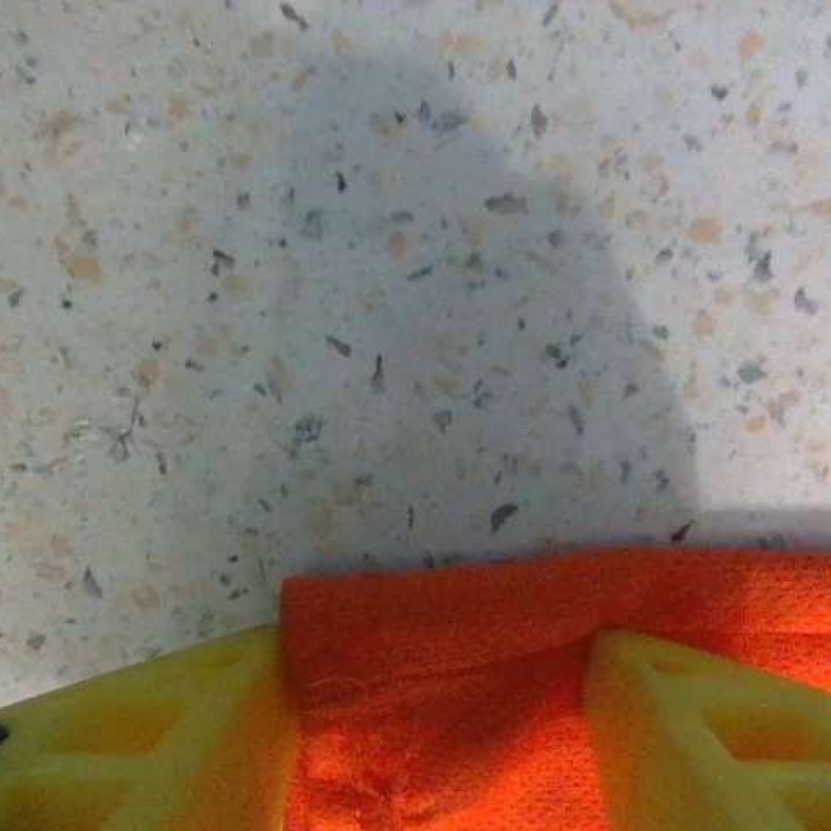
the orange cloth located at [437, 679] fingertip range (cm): 0.4
